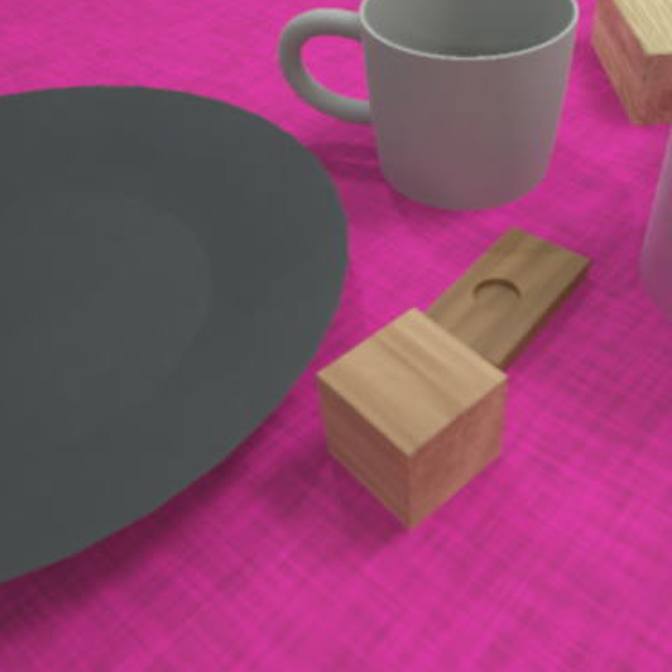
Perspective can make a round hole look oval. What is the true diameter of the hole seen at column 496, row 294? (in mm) 16
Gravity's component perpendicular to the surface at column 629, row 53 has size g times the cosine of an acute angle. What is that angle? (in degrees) 90
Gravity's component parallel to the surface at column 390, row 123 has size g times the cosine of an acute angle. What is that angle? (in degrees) 4
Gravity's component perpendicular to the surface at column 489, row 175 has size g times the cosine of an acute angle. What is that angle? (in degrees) 84
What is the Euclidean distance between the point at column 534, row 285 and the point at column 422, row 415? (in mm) 88
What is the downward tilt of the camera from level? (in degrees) 47
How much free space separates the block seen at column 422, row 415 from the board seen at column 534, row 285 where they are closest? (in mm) 16
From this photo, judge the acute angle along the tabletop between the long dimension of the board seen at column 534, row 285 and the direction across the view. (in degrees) 49
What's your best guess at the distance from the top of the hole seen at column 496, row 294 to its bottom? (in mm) 3
